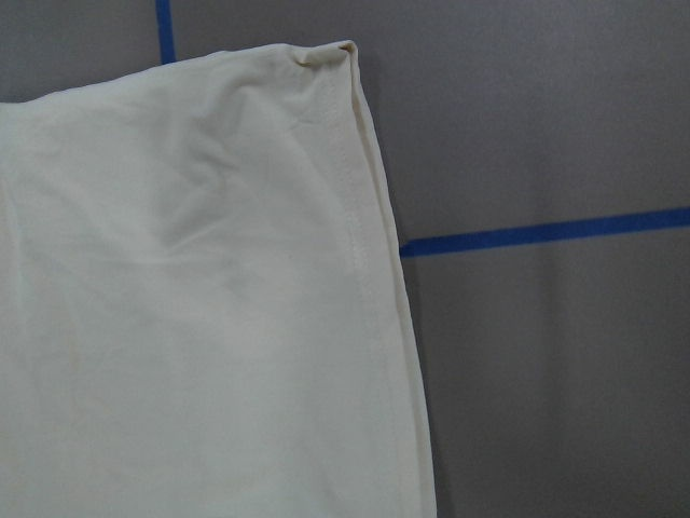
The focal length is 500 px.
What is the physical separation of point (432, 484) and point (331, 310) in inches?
4.42

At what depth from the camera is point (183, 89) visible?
0.286 meters

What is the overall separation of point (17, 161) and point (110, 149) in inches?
2.61

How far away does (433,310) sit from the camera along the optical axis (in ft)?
0.925

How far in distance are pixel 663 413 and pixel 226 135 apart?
0.925 feet

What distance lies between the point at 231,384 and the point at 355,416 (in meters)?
0.076

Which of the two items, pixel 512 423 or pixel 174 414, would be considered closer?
pixel 512 423

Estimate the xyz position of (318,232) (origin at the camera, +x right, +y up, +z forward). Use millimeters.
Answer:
(-16, 15, 292)

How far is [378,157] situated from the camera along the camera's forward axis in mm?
289

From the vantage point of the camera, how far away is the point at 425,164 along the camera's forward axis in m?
0.284

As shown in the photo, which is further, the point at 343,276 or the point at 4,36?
the point at 4,36

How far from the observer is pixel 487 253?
27.6 cm

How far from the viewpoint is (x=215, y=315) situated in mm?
298

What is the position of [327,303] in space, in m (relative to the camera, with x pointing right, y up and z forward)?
(-0.011, -0.027, 0.288)

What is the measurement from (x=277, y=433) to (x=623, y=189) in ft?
0.768

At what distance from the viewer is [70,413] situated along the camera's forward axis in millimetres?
313

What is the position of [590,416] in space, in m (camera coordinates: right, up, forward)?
(0.129, -0.084, 0.264)

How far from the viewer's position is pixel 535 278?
0.271 metres

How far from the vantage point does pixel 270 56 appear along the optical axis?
291 millimetres

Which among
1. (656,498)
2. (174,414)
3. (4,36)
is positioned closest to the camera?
(656,498)

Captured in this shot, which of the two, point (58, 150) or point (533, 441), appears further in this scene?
point (58, 150)

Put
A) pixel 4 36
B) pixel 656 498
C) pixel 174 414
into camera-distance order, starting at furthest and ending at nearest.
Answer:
pixel 4 36, pixel 174 414, pixel 656 498

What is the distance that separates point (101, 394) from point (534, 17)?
33.9cm
